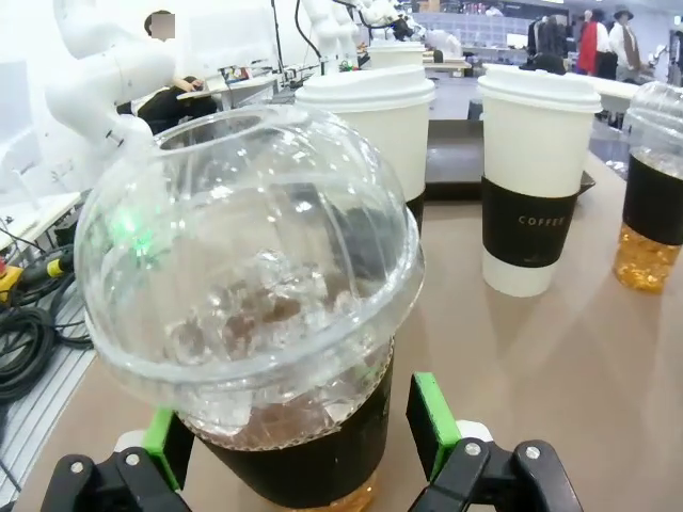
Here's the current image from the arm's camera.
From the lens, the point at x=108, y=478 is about 7.5 centimeters away.
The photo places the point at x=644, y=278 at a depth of 26.2 centimeters.
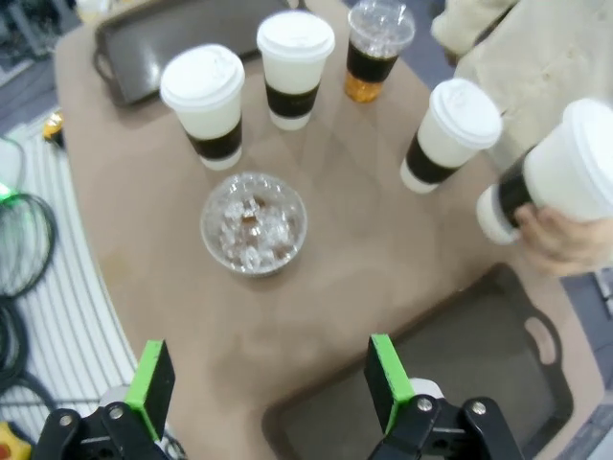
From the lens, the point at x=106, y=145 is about 46.6 centimeters away.
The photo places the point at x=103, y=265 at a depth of 41.2 centimeters.
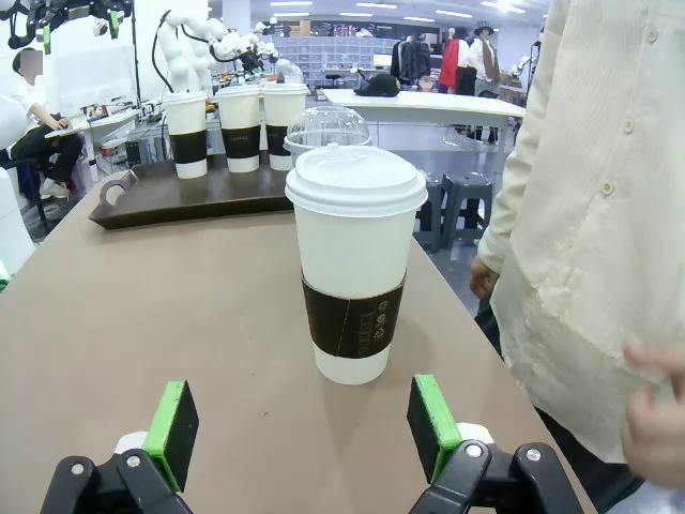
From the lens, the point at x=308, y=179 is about 22.1 centimeters away.
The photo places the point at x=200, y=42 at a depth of 217.7 centimeters.
